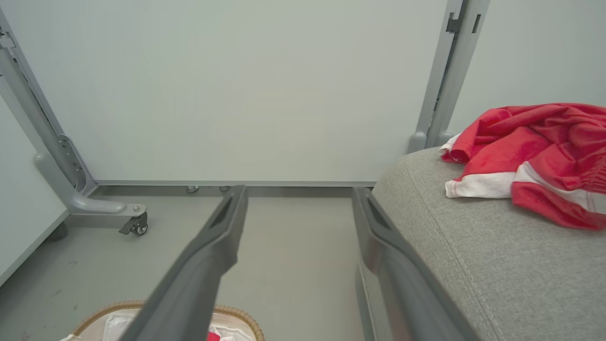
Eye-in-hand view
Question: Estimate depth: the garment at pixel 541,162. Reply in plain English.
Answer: The depth of the garment at pixel 541,162 is 26.3 centimeters.

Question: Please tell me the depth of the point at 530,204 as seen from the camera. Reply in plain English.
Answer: The point at 530,204 sits 26.5 centimeters from the camera.

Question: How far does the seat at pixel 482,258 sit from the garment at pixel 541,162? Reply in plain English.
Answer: From the garment at pixel 541,162 to the seat at pixel 482,258 it is 11.3 centimeters.

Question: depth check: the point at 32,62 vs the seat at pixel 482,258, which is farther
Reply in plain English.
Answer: Between the point at 32,62 and the seat at pixel 482,258, the one lying at greater depth is the point at 32,62.

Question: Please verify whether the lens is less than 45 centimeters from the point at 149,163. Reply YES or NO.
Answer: NO

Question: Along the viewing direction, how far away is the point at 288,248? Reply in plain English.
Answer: The point at 288,248 sits 67.5 centimeters from the camera.

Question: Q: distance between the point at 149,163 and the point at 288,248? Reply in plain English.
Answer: As the crow flies, the point at 149,163 to the point at 288,248 is 47.6 centimeters.

